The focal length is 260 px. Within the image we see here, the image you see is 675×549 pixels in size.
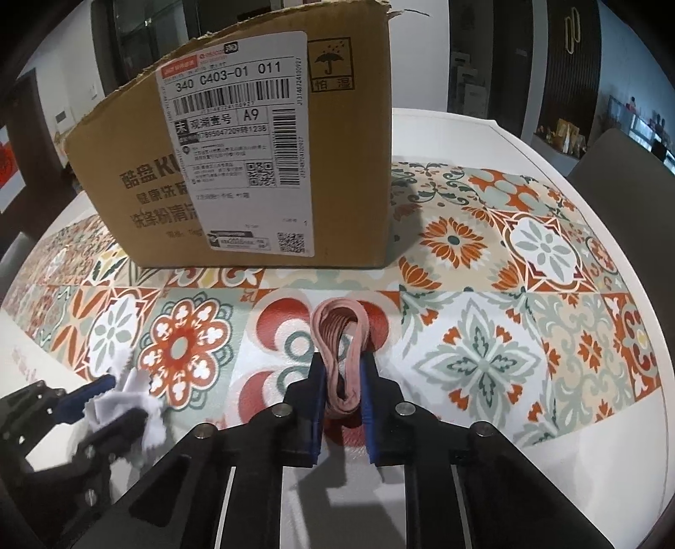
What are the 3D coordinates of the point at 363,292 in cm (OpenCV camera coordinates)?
(1.3, 0.1, 15.6)

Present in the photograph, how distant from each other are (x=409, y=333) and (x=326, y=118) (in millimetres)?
113

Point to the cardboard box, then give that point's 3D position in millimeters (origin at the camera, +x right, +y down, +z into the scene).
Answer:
(252, 169), at (-43, -59, 111)

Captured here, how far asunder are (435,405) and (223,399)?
0.11 m

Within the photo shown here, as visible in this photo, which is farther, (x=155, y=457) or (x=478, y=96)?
(x=478, y=96)

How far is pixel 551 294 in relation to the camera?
141mm

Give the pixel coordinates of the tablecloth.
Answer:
(485, 359)

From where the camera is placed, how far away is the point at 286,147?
10.1 centimetres

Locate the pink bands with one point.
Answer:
[341,337]

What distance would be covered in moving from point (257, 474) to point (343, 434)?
2.50 inches

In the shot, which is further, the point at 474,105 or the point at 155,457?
the point at 474,105

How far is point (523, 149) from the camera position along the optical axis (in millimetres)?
306

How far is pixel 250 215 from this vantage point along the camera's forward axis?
13.5 centimetres

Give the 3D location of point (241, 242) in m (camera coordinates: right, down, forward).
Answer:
(-0.063, -0.031, 0.154)

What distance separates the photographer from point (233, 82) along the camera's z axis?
0.244 feet

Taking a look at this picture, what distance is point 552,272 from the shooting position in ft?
0.50

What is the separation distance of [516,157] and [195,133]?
40.2 centimetres

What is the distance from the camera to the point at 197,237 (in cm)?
15.2

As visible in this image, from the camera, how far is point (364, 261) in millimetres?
159

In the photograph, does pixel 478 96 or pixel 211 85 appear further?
pixel 478 96
